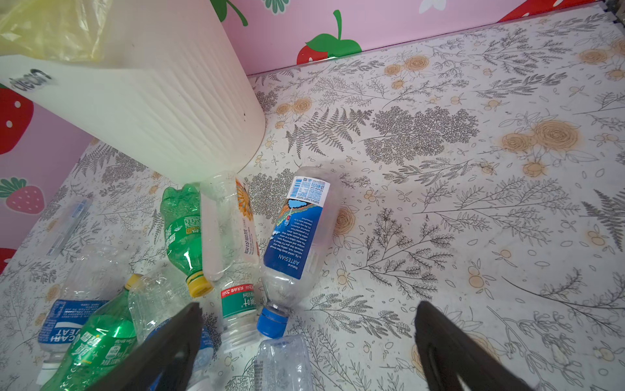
[request] Trimming one side off the image so that the green bottle at (181, 230) stays in, which side goes, the right or left? Format: JSON
[reply] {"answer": "right"}
[request] In the camera image, which way does the gripper travel when it goes straight from the green bottle at (181, 230) over to the blue-labelled bottle at (301, 233): right or left? Format: JSON
[reply] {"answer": "right"}
